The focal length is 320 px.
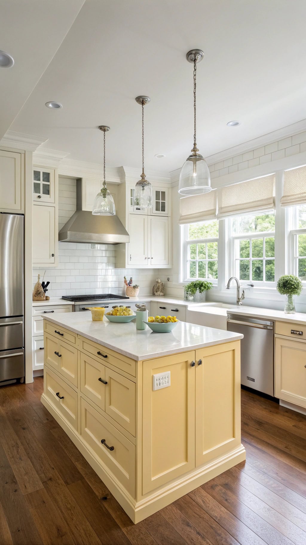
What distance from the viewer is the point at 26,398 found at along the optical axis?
135 inches

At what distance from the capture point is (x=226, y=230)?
14.8ft

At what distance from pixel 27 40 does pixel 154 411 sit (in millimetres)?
2220

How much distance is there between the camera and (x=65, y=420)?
2707 millimetres

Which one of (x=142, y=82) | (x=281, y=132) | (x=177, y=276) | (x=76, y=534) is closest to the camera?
(x=76, y=534)

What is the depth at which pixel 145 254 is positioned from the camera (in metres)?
5.21

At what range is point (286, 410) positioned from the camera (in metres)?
3.09

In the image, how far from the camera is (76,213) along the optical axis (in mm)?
4738

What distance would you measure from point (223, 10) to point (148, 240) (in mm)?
3521

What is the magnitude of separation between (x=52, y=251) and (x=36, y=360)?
144cm

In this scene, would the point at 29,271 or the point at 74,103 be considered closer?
the point at 74,103

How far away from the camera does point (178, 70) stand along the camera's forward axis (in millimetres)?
2475

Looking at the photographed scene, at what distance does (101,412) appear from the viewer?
2109mm

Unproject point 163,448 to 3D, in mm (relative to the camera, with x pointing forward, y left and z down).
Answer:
(1835, -59, 1006)

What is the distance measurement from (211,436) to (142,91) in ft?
9.10

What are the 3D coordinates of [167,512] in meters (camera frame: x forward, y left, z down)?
(1.79, -0.08, 1.34)

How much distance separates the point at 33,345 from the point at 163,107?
10.2ft

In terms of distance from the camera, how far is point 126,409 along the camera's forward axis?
1827 millimetres

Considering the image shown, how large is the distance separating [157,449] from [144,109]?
9.47 ft

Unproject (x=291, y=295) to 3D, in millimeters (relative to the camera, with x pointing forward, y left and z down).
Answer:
(3354, -1453, 237)

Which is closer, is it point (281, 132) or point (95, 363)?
point (95, 363)

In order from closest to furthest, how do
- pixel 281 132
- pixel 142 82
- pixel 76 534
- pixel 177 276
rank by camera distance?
pixel 76 534
pixel 142 82
pixel 281 132
pixel 177 276
